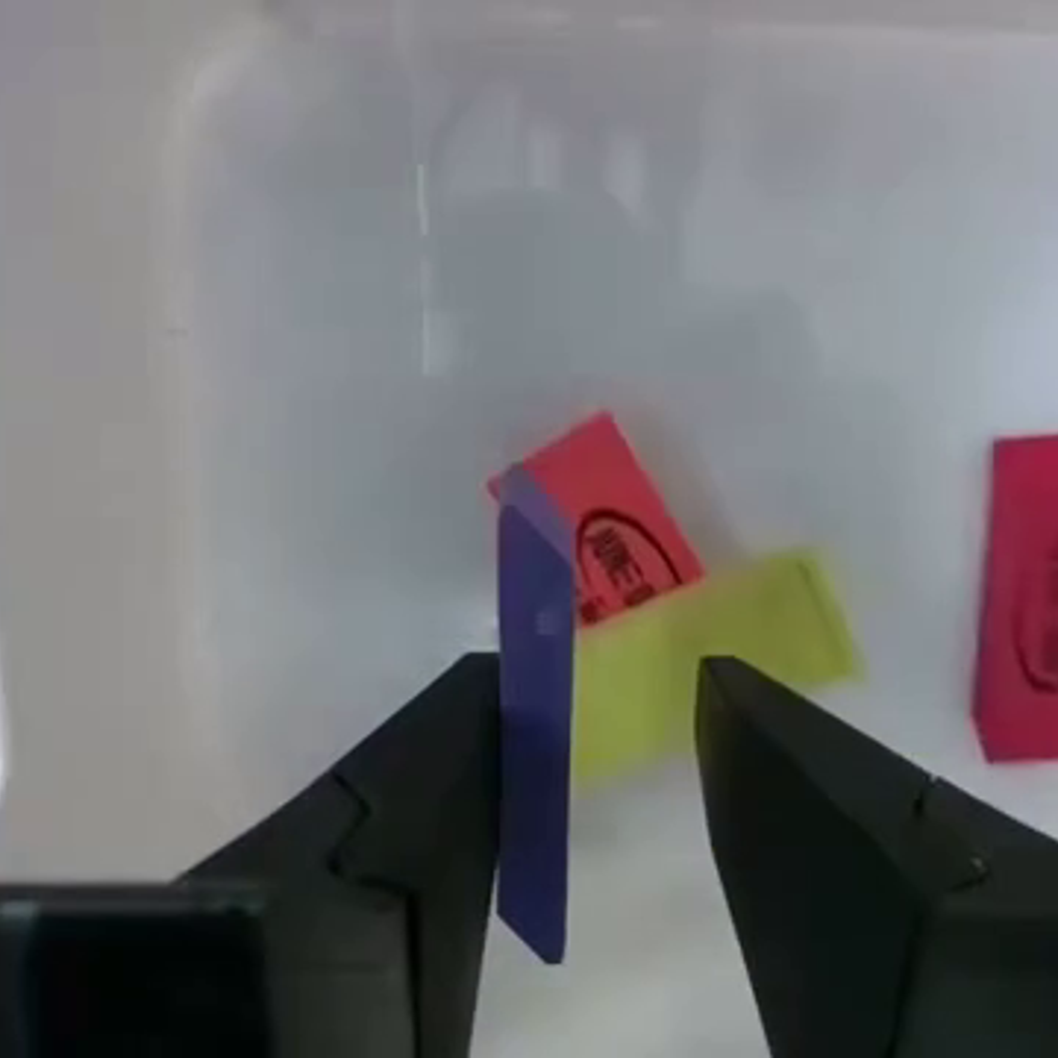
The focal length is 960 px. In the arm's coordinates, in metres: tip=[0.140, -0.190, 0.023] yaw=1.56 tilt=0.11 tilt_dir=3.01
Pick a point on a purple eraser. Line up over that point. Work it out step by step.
Purple eraser: pixel (530, 706)
Where the gripper would land: (597, 622)
Offset right in the picture ≈ -0.010 m
Offset up in the picture ≈ 0.005 m, after correcting for the viewing angle (in raw pixels, the point is below the landing spot)
Picture right, in the arm's axes = (cos(yaw), sin(yaw)) = (cos(1.56), sin(1.56)) = (0.011, 1.000)
Picture up, in the arm's axes = (-sin(yaw), cos(yaw)) = (-1.000, 0.011)
Move = offset right × picture right + offset up × picture up = -0.010 × (0.011, 1.000) + 0.005 × (-1.000, 0.011) = (-0.005, -0.010) m
Goal = tip + move = (0.140, -0.190) + (-0.005, -0.010) = (0.135, -0.200) m
Length of the move = √((-0.005)² + (-0.010)²) = 0.011 m
Already lined up (within 0.02 m)? 0.011 < 0.02, so yes
